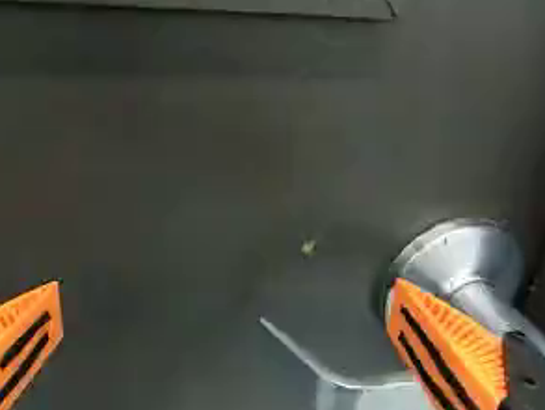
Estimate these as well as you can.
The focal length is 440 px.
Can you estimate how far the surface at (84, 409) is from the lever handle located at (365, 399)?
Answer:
14.9 cm
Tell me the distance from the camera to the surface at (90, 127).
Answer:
17.0 cm
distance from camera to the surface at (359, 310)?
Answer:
26.9 cm
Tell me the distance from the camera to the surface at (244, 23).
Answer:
17.4 cm
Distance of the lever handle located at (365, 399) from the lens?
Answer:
19.5 cm
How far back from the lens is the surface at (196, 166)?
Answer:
19.4 cm
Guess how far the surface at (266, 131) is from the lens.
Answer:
19.8 cm
